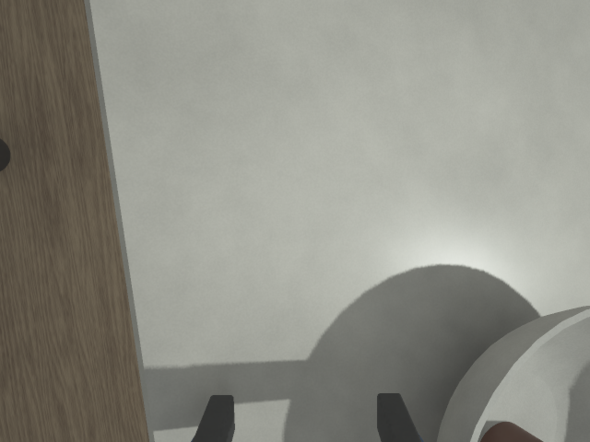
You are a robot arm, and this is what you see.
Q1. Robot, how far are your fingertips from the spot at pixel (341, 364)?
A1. 0.029 m

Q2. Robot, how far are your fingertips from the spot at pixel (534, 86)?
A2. 0.188 m

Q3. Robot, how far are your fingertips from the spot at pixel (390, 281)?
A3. 0.065 m

